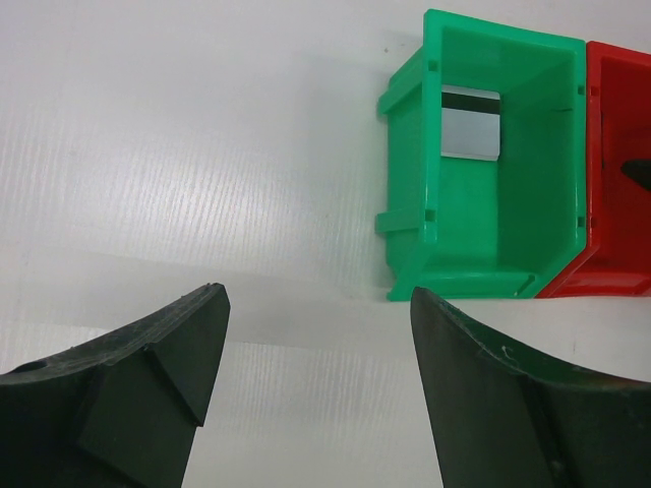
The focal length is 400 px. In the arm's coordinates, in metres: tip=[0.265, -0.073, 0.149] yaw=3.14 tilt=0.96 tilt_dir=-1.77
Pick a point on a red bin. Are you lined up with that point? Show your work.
Red bin: pixel (613, 266)
Spot straight below the gripper: (273, 277)
Error right in the image: about 0.285 m
Error up in the image: about 0.008 m
Image right, in the arm's axes = (cos(yaw), sin(yaw)) = (cos(3.14), sin(3.14)) = (-1.000, 0.002)
Image up, in the arm's axes = (-sin(yaw), cos(yaw)) = (-0.002, -1.000)
Move = error right * image right + error up * image up = 0.285 * (-1.000, 0.002) + 0.008 * (-0.002, -1.000) = (-0.285, -0.007) m
New position = tip + move = (0.265, -0.073) + (-0.285, -0.007) = (-0.020, -0.080) m
Distance to move = sqrt((-0.285)^2 + (-0.007)^2) = 0.285 m
Lined up (within 0.02 m)? 0.285 >= 0.02, so no
